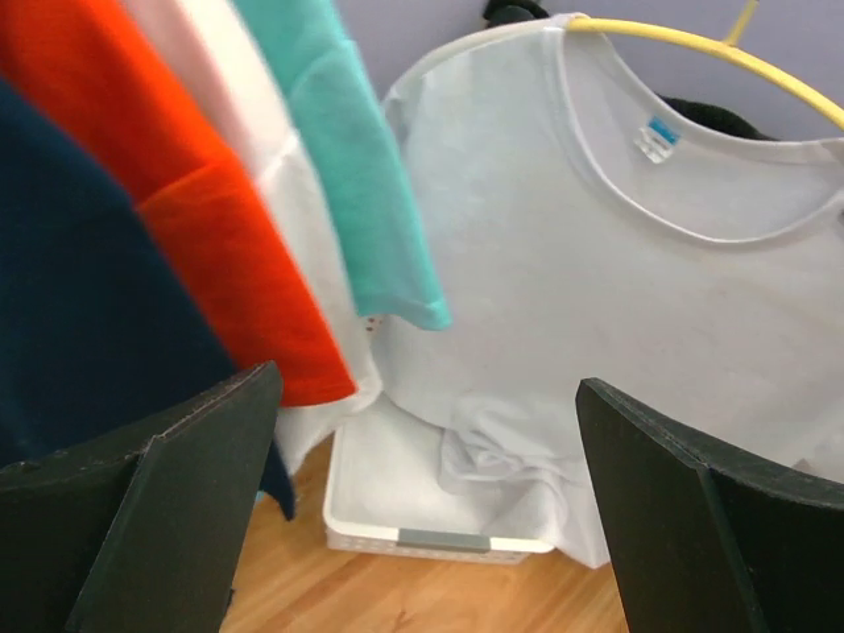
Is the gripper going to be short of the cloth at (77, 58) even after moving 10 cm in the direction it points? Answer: No
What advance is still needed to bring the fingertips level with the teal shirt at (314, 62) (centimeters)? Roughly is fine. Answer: About 14 cm along the axis.
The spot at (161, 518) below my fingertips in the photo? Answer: Yes.
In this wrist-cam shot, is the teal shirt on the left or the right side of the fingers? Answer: Left.
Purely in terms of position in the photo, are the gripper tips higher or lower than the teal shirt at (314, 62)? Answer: The gripper tips are lower in the photo.
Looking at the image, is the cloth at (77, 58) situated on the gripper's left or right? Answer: For the cloth at (77, 58), it's left.
